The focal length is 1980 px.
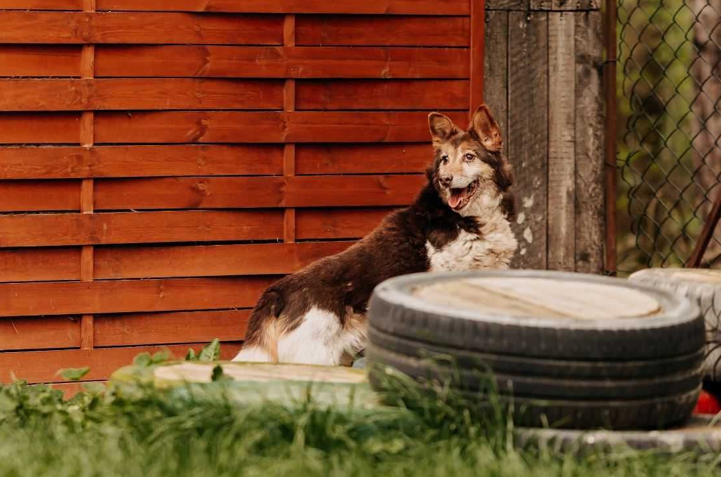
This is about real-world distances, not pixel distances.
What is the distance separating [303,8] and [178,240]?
1.32m

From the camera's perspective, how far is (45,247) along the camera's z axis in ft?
31.7

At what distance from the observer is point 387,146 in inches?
406

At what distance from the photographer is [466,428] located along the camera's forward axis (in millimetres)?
5348

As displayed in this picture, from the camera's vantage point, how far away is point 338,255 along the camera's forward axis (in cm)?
984

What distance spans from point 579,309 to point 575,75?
16.9ft

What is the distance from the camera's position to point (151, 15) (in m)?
9.67

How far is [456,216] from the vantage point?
33.0 ft

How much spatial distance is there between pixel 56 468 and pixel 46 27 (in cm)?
477

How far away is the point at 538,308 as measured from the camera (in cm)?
584

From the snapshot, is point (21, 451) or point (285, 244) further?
point (285, 244)

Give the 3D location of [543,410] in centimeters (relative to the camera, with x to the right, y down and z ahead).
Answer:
(49, 46, 534)

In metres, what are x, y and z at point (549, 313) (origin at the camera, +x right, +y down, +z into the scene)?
(0.55, 0.22, 5.75)

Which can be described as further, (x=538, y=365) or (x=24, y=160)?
(x=24, y=160)

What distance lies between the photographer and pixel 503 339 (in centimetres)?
529

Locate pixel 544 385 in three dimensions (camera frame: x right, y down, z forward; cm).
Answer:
(49, 39, 530)

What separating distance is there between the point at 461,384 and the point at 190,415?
0.75 meters

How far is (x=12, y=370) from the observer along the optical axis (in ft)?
31.5

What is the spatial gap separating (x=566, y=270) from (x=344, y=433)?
5.66 meters

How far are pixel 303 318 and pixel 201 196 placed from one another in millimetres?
897

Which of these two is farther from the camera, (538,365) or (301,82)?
(301,82)
